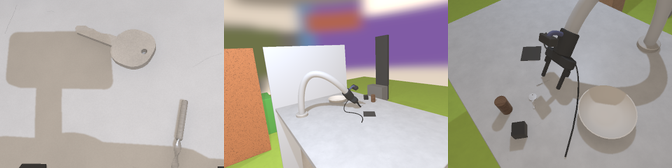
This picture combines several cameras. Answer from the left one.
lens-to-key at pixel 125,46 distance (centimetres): 19.1
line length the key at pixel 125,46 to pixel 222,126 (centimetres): 7.7
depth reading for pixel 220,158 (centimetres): 14.9
